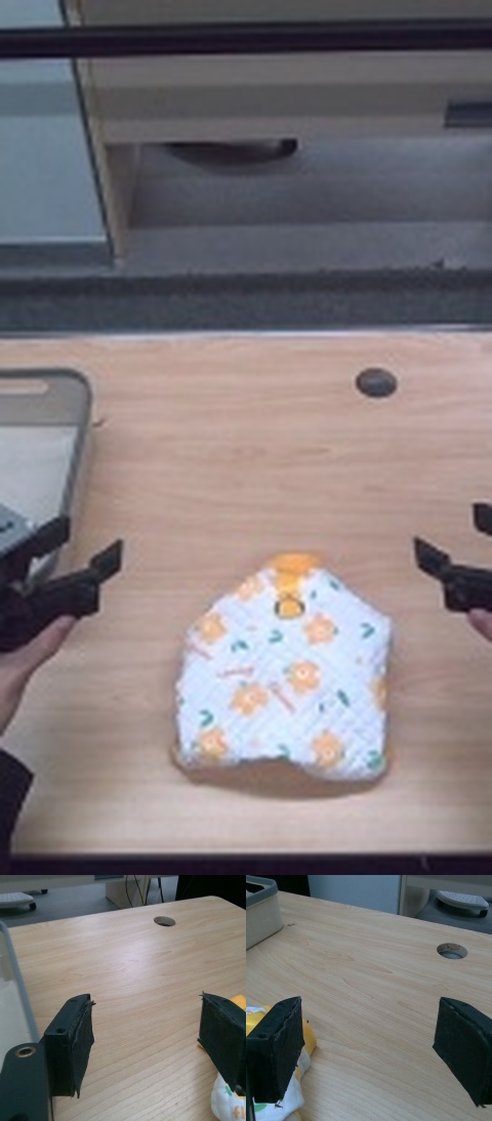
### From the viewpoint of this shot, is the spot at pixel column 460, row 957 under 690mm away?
yes

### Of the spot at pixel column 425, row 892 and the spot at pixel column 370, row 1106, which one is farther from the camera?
Between the spot at pixel column 370, row 1106 and the spot at pixel column 425, row 892, the more distant from the lens is the spot at pixel column 425, row 892.

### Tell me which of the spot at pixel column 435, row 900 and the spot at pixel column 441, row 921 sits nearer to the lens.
Of the spot at pixel column 435, row 900 and the spot at pixel column 441, row 921, the camera is closer to the spot at pixel column 441, row 921.

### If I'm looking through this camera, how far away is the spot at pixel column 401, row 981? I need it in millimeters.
The camera is separated from the spot at pixel column 401, row 981 by 338mm.

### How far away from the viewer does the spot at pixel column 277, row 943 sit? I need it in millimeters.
The image puts the spot at pixel column 277, row 943 at a depth of 423mm.

